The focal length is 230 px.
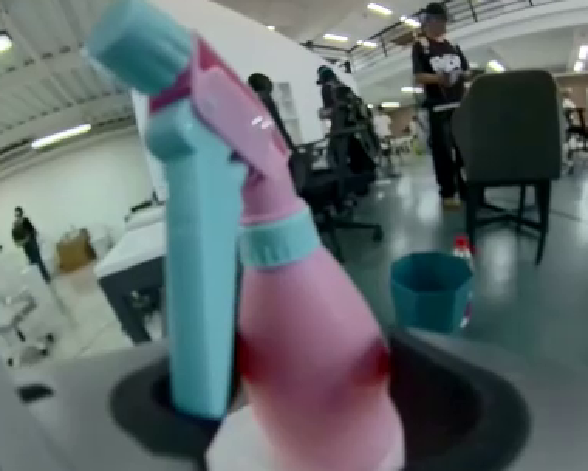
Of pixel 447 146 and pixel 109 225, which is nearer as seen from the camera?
pixel 447 146

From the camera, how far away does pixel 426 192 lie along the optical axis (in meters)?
2.261

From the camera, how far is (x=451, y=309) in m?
0.477

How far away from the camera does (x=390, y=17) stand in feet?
13.794

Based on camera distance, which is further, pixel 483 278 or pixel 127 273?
pixel 483 278

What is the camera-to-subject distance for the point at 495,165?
2.116 ft

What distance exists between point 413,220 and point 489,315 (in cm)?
110.8

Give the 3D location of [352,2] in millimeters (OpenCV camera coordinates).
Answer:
(1478, -6221, 4358)

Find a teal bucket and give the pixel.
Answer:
(429, 290)

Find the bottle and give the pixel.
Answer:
[310, 355]

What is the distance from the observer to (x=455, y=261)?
1.922ft

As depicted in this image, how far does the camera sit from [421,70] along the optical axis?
135.9 cm

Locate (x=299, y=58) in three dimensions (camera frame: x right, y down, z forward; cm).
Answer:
(6.1, -321.5, 354.0)

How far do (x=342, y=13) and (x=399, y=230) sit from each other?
689.7 cm

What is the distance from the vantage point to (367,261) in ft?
4.229

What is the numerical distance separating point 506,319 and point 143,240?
136.5 cm

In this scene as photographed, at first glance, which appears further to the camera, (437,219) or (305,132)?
(305,132)

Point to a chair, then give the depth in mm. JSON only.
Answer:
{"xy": [511, 144], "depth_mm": 574}

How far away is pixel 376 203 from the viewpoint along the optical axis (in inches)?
92.27

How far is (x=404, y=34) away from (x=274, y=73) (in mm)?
4049
